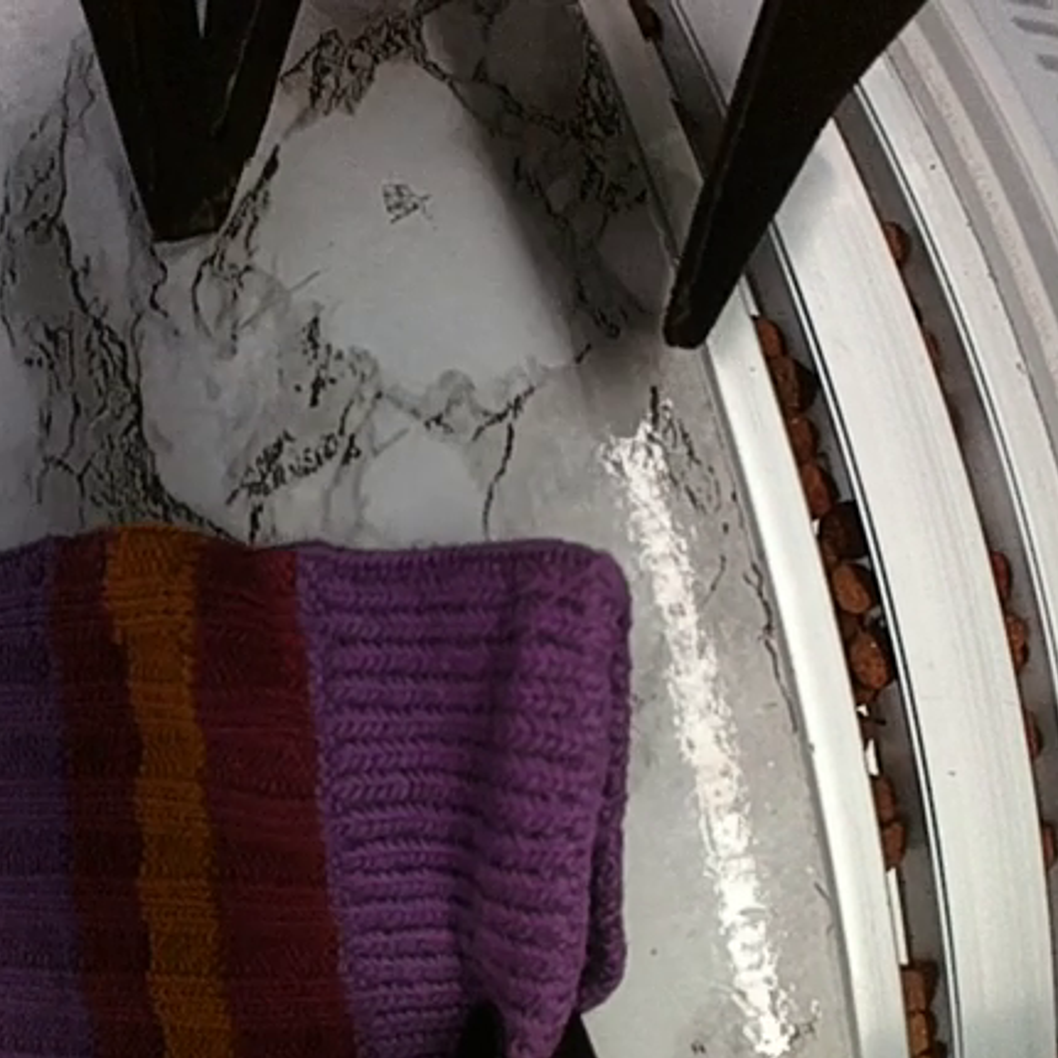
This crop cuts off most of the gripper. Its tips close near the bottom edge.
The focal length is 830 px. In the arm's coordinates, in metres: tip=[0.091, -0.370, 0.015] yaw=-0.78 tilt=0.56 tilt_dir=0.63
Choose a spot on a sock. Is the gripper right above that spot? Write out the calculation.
Sock: pixel (139, 842)
Where the gripper would land: (521, 1020)
Error right in the picture ≈ -0.047 m
Error up in the picture ≈ 0.025 m
Picture right, in the arm's axes = (cos(yaw), sin(yaw)) = (cos(-0.78), sin(-0.78)) = (0.711, -0.703)
Picture up, in the arm's axes = (-sin(yaw), cos(yaw)) = (0.703, 0.711)
Move = error right × picture right + error up × picture up = -0.047 × (0.711, -0.703) + 0.025 × (0.703, 0.711) = (-0.016, 0.051) m
New position = tip + move = (0.091, -0.370) + (-0.016, 0.051) = (0.075, -0.319) m
Distance to move = √((-0.016)² + 0.051²) = 0.053 m
Lined up (within 0.02 m)? 0.053 ≥ 0.02, so no
